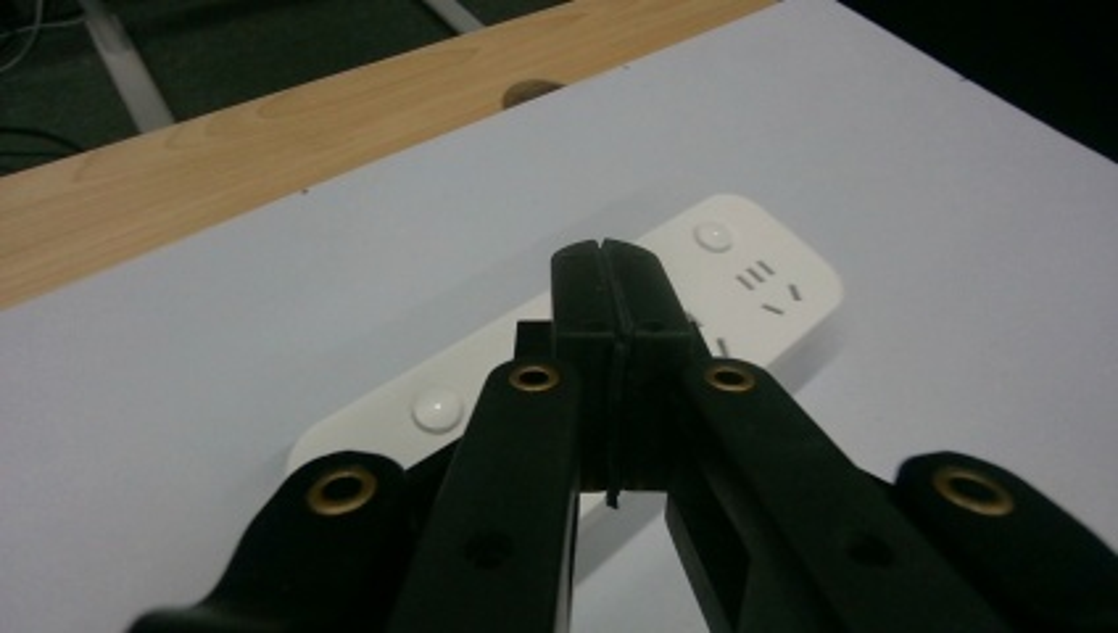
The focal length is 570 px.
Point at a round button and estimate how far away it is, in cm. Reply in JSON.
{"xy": [436, 404], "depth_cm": 17.2}
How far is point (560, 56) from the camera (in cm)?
37.8
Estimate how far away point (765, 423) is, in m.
0.068
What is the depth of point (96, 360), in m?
0.201
